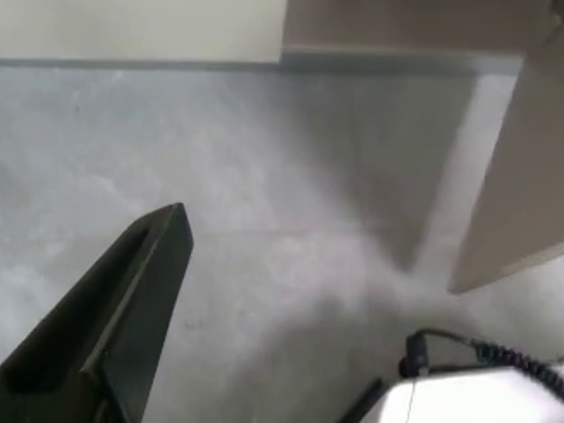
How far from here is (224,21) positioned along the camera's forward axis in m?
0.70

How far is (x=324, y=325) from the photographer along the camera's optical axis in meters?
0.80

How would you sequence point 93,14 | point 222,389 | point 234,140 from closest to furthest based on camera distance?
point 93,14, point 222,389, point 234,140

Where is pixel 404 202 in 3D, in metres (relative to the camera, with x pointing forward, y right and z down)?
(0.866, 0.192, -0.015)

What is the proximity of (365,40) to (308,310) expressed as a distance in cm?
38.5

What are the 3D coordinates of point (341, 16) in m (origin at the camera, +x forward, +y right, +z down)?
(0.785, 0.083, -0.268)

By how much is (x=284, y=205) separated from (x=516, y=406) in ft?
1.43

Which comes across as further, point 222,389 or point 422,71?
point 422,71

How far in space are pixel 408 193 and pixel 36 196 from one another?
531mm

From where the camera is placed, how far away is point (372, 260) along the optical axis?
32.86 inches

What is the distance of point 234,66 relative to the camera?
900 mm

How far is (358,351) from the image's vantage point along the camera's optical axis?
79.6cm

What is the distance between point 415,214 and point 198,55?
0.39 metres

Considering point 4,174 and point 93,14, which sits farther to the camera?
point 4,174

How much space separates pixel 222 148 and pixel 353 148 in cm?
19.9

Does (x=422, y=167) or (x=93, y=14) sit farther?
(x=422, y=167)

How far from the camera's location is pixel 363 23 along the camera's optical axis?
0.78 metres

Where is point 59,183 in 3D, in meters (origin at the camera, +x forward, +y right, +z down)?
(0.824, -0.303, -0.038)

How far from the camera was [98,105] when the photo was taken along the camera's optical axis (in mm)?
859

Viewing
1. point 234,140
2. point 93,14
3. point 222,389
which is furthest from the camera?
point 234,140

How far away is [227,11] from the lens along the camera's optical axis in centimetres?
68.3

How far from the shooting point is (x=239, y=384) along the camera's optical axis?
0.77 metres

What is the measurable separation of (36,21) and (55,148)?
0.20 meters
